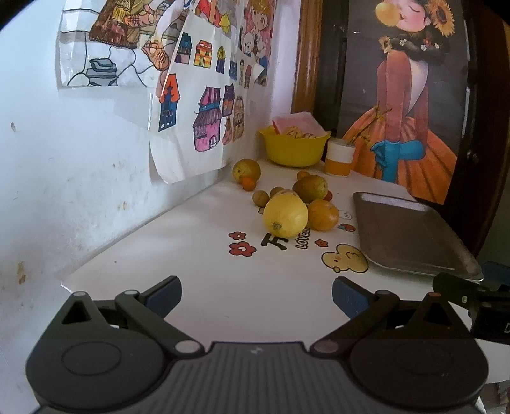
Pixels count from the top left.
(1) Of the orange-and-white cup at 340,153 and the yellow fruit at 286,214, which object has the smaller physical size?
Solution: yellow fruit
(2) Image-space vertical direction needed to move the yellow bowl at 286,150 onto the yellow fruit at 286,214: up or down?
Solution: down
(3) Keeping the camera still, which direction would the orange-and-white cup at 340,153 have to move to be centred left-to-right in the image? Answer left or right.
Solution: left
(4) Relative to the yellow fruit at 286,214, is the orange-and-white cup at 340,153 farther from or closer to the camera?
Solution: farther
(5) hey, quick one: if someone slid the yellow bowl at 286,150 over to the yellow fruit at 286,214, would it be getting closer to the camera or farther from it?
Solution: closer
